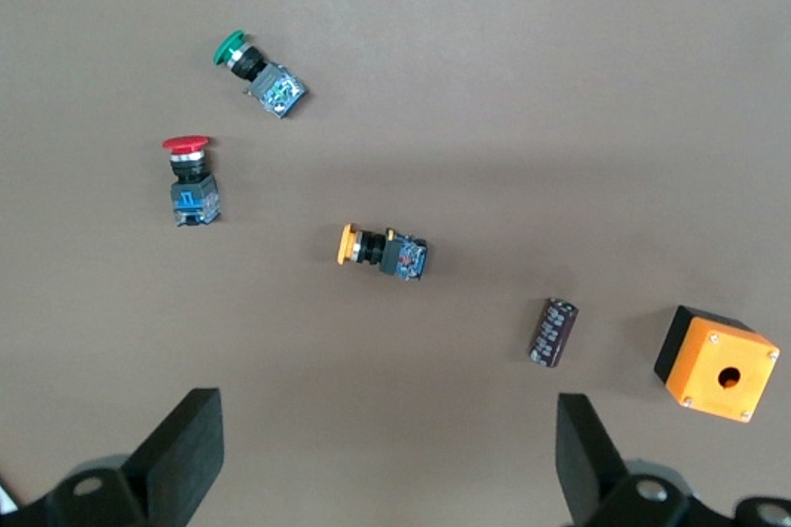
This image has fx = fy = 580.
Relative to where the jaws point in the wrist view, the red-capped button @ (180,144) is 67 mm up.
Along where the gripper points, the separation between its tips and the red-capped button @ (180,144) is 351 mm.
